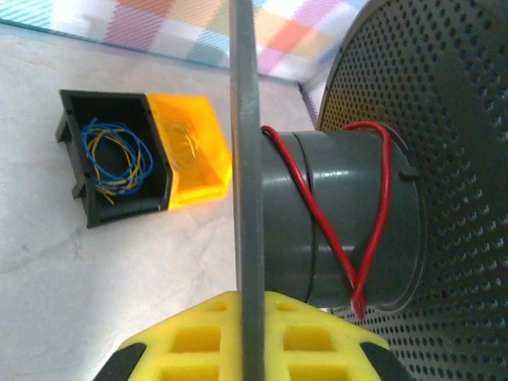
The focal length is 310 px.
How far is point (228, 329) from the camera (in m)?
0.069
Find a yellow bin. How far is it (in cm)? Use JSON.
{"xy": [198, 154], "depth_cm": 58.2}
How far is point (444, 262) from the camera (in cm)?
10.5
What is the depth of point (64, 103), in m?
0.401
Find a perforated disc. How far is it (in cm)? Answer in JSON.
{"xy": [421, 67], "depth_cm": 11.4}
